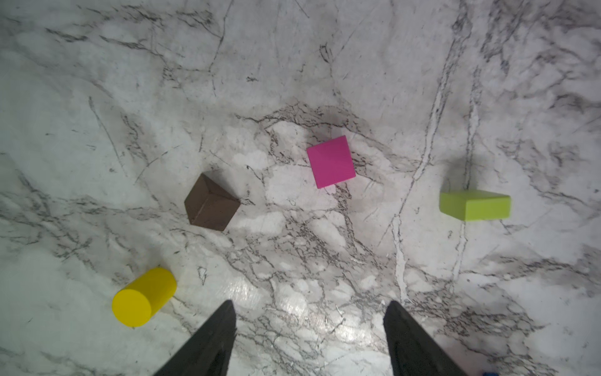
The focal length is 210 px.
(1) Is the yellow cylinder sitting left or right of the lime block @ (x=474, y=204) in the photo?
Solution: left
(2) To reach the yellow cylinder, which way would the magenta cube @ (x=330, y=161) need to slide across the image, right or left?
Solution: left
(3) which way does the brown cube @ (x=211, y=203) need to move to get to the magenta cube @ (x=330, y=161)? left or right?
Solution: right
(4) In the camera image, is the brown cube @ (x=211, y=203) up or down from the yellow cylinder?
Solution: up
